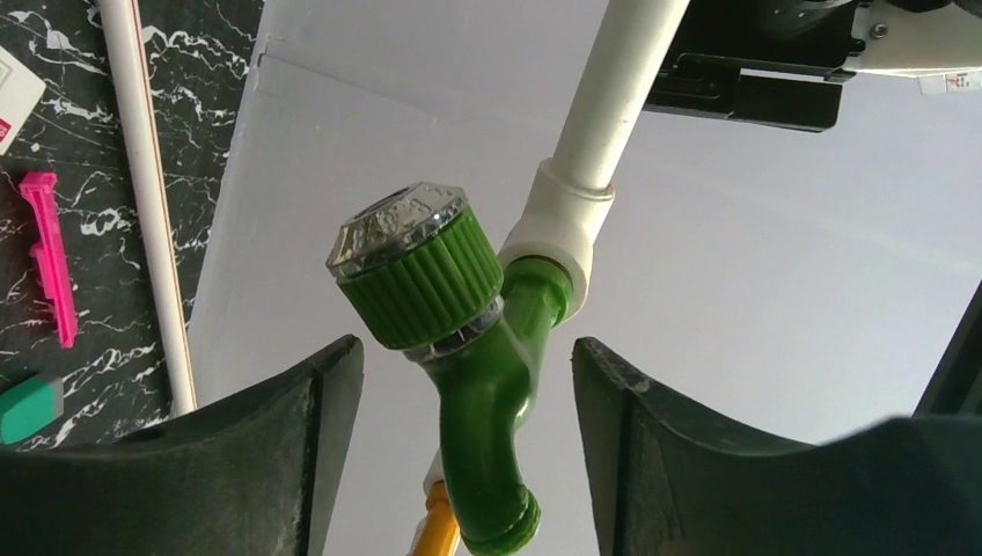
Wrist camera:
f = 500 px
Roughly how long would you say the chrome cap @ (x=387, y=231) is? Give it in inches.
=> 1.4 inches
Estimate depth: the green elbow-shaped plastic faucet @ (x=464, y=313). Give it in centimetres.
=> 11.5 centimetres
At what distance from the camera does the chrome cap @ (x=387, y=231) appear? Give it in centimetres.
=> 10.9 centimetres
